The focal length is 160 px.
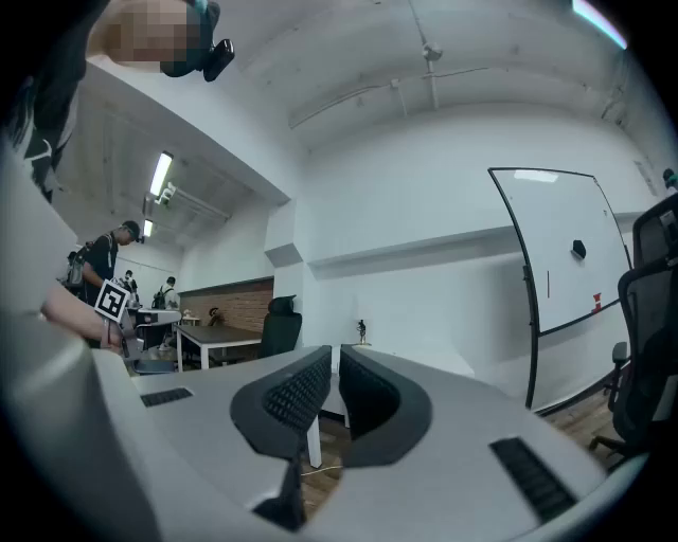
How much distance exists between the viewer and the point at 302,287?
142.4cm

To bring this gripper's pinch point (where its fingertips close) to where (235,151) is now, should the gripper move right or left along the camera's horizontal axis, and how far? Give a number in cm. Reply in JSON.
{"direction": "left", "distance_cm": 84.5}

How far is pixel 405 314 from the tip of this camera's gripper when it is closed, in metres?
1.197

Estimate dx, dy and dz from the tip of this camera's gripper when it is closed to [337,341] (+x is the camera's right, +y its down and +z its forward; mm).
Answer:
(-6, 607, 1229)

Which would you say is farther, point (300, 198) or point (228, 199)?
point (228, 199)

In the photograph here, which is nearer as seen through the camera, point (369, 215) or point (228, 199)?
point (369, 215)

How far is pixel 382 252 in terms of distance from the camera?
1292 millimetres

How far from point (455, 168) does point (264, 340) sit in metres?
2.241

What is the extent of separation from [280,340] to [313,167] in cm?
201.9

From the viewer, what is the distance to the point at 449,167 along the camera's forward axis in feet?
3.507

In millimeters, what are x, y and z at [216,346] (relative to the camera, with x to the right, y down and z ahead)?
(-1070, 702, 1113)

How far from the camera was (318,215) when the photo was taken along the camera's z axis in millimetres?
1599

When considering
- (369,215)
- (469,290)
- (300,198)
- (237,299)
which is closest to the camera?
(469,290)

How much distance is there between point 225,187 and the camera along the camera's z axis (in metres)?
2.688

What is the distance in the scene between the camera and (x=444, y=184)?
41.99 inches

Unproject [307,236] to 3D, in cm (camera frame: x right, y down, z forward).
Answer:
(-31.7, -30.8, 159.2)

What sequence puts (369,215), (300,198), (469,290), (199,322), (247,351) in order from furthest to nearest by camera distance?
(199,322), (247,351), (300,198), (369,215), (469,290)

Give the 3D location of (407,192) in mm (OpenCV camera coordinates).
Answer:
(571, -625, 1205)

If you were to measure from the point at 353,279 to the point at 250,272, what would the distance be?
4.813ft

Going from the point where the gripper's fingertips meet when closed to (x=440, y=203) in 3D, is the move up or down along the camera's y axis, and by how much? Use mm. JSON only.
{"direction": "up", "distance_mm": 535}

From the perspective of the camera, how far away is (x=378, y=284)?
1.300m

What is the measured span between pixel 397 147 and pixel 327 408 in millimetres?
2609

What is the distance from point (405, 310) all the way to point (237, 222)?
306.6 centimetres

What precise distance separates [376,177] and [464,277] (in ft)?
3.800

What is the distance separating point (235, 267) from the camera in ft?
7.429

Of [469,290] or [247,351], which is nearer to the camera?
[469,290]

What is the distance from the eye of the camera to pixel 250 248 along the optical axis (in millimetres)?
2173
